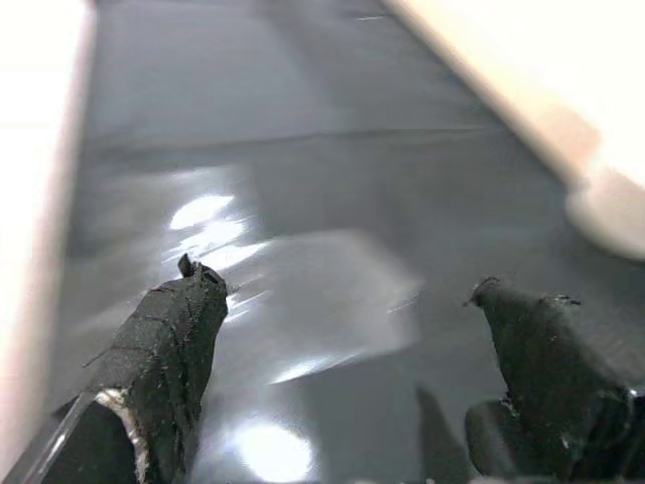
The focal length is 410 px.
Measured from the camera, the closer of the point at 136,217 and the point at 321,385 is the point at 321,385.
Judging by eye, the point at 347,241 is 19.4 centimetres from the camera.
The estimated depth of the point at 357,461 from the camera is 13.1 centimetres.
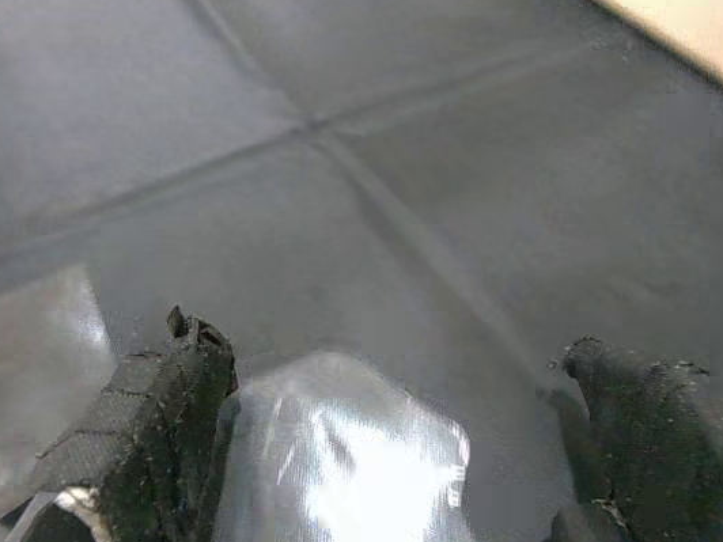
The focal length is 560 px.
Measured from the camera, the closer of the point at 385,436 and the point at 616,457 is the point at 616,457.
Judging by eye, the point at 231,105 is 20.5 centimetres from the camera.
The estimated depth of the point at 453,122 from the camera is 19.7 centimetres.
